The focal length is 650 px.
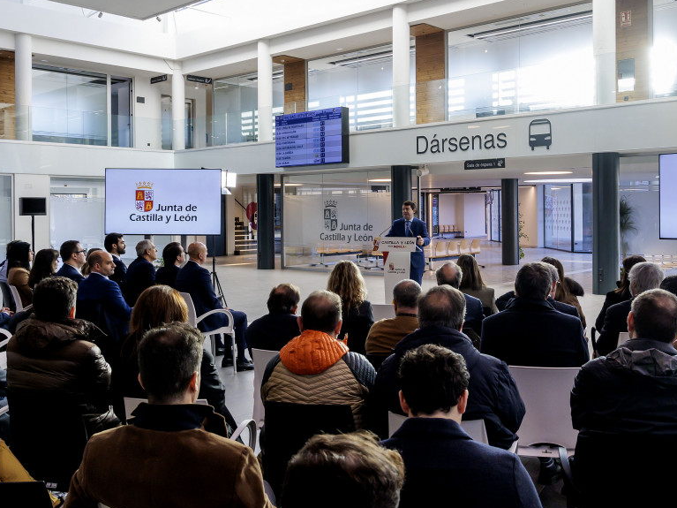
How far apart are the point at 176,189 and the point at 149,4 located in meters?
2.82

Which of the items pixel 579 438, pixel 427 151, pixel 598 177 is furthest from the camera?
pixel 427 151

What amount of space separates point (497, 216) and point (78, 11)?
17.2 meters

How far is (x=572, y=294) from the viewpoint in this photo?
5137mm

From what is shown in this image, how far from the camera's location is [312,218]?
53.7 ft

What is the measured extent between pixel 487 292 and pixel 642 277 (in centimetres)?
134

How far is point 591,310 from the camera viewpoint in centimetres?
1005

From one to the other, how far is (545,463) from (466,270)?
181cm

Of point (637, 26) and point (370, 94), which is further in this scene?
point (370, 94)

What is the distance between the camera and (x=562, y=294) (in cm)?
486

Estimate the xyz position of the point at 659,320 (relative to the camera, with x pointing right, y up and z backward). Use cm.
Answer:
(126, -26, -253)

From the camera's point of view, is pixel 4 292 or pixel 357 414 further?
pixel 4 292

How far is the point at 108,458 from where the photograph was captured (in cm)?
184

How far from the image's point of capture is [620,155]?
37.0 feet

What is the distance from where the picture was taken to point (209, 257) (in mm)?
20785

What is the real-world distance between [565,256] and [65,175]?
15.0m

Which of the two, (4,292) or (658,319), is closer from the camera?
(658,319)

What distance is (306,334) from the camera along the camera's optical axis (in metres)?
2.99

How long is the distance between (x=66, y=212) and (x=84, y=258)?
1035 centimetres

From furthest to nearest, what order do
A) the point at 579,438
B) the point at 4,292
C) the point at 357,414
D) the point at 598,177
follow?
the point at 598,177
the point at 4,292
the point at 357,414
the point at 579,438

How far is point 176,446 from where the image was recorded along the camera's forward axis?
181 centimetres

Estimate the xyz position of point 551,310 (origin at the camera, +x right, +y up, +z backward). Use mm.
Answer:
(1197, -315, -3644)

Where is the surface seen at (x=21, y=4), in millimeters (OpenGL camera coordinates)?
(-7845, 6175, -16012)
